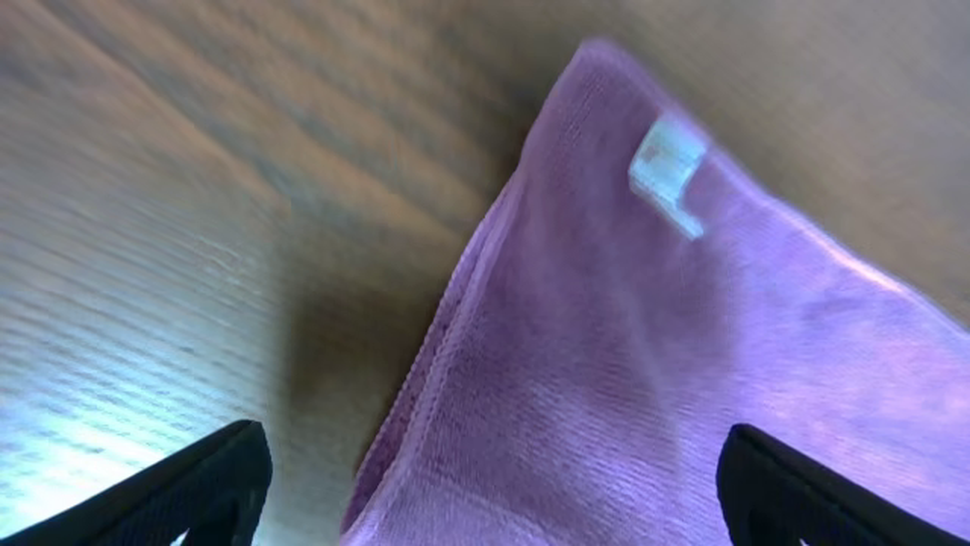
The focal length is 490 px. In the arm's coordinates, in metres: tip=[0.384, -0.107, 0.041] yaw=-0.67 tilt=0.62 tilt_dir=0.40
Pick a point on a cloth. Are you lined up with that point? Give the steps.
Cloth: at (628, 335)
Going straight down, the gripper lands at: (427, 401)
Offset right in the image ~ 0.067 m
Offset up in the image ~ 0.019 m
Image right, in the arm's axes = (cos(yaw), sin(yaw)) = (cos(-0.67), sin(-0.67)) = (0.784, -0.621)
Image up, in the arm's axes = (-sin(yaw), cos(yaw)) = (0.621, 0.784)
Move = offset right * image right + offset up * image up = 0.067 * (0.784, -0.621) + 0.019 * (0.621, 0.784) = (0.064, -0.027) m
New position = tip + move = (0.384, -0.107) + (0.064, -0.027) = (0.448, -0.134) m
Distance to move = sqrt(0.064**2 + (-0.027)**2) = 0.069 m
Lined up (within 0.02 m)? 0.069 >= 0.02, so no
